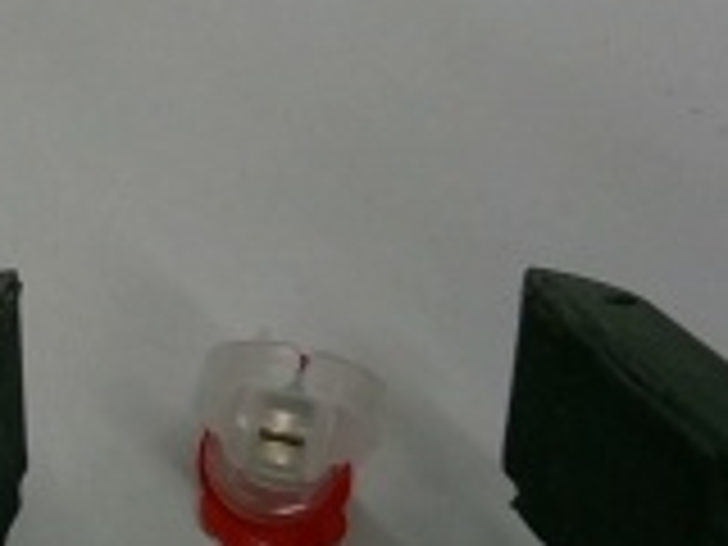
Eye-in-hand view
Query: What distance separates point (116, 425) from point (34, 120)? Answer in inches. Format: JSON
Result: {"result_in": 2.0}
Query: depth of point (184, 530)
Answer in inches. Format: JSON
Result: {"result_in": 4.7}
Query: How far does the camera sit from point (502, 270)? Answer in inches. Format: JSON
Result: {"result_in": 5.6}
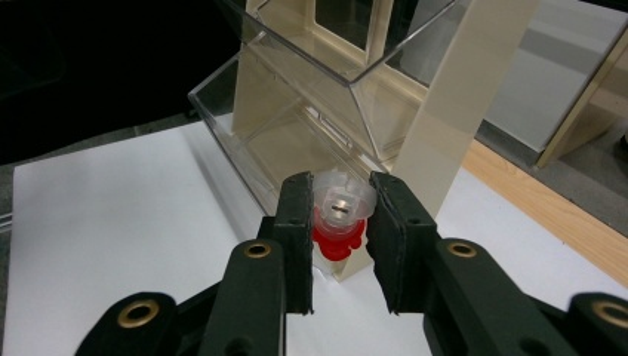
Query: What distance separates point (530, 244) from point (402, 153)? Answer in inches. Format: JSON
Result: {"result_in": 9.1}
Query: depth of point (530, 244)
Answer in inches. Format: JSON
Result: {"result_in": 13.6}
Query: How far does the camera sit from point (535, 52)? Answer in inches. Format: JSON
Result: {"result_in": 48.0}
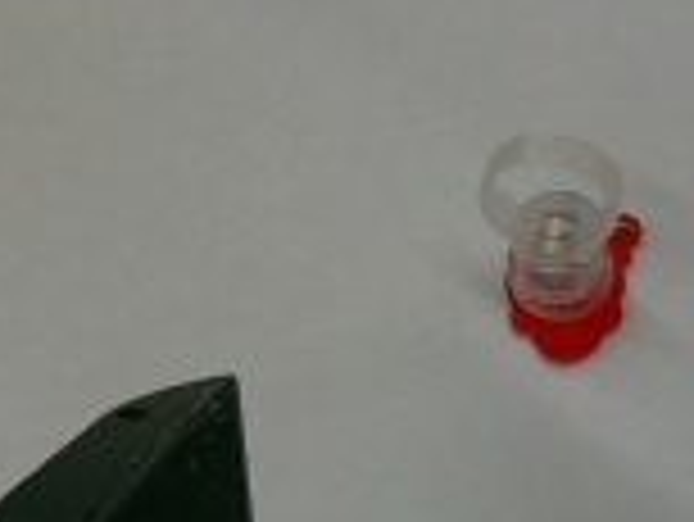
Query: What distance separates point (569, 315) from point (687, 320)? Answer in inches. Format: JSON
Result: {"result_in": 0.7}
Query: depth of point (415, 510)
Answer in inches. Format: JSON
Result: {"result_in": 5.5}
Query: How far does the camera sit from point (283, 383)? Answer in inches. Format: JSON
Result: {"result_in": 6.3}
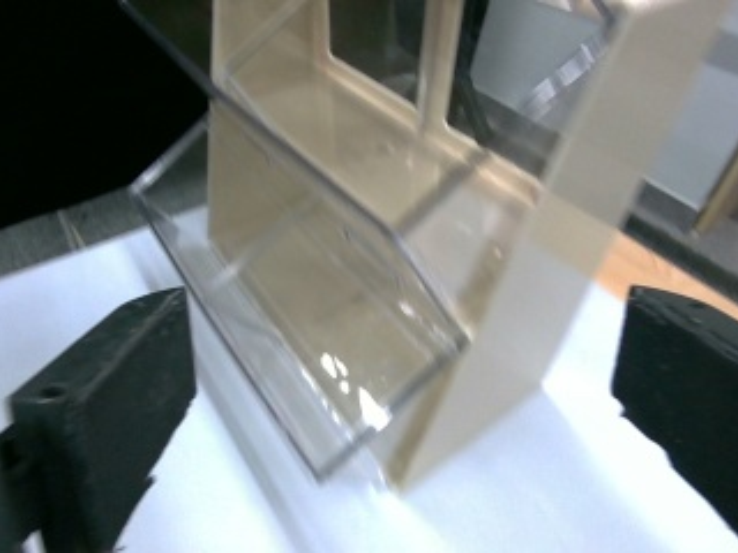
Query: What distance separates point (573, 222) from point (268, 457)? Answer in inches. Format: JSON
Result: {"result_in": 8.8}
Query: depth of point (729, 464)
Answer in inches. Format: JSON
Result: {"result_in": 2.8}
Query: How far does the camera sit from point (157, 302)? Answer in inches. Format: JSON
Result: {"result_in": 3.3}
